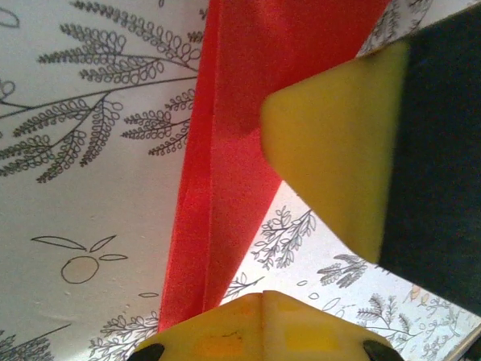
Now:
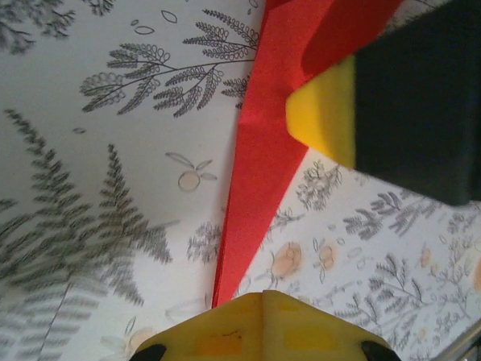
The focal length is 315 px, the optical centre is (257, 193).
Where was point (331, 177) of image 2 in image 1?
[301, 225]
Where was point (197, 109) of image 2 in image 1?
[81, 165]
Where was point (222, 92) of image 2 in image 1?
[124, 134]
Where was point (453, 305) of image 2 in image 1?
[442, 328]
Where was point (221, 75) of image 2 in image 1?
[120, 108]
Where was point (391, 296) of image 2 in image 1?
hidden
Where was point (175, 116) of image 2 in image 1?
[40, 181]
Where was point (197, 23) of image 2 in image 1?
[63, 27]
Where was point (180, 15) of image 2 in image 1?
[27, 14]
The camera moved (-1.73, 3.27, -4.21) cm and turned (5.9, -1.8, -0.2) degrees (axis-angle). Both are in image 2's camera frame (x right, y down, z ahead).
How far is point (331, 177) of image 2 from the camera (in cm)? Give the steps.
Match in image 1: (301, 225)
Lens distortion: small
With the camera's turn undone = (301, 225) rotated by (-5.9, 1.8, 0.2) degrees = (312, 259)
Shift in y = 259 - 177 = 82 px
Pixels from centre = 259 - 193 = 66 px
Depth = (focal length * move down - pixels from centre * move ahead) / shift = (315 * 3.27 - 66 * (-4.21)) / 82 = (1030.05 - (-277.86)) / 82 = 1307.91 / 82 = 16.0 cm
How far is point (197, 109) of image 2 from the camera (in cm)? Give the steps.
Match in image 1: (81, 165)
Lens distortion: small
With the camera's turn undone = (81, 165) rotated by (-5.9, 1.8, 0.2) degrees = (94, 197)
Shift in x = 94 - 197 = -103 px
Pixels from centre = 94 - 257 = -163 px
Depth = (focal length * move right - pixels from centre * move ahead) / shift = (315 * (-1.73) - (-163) * (-4.21)) / (-103) = (-544.95 - 686.23) / (-103) = -1231.18 / (-103) = 12.0 cm
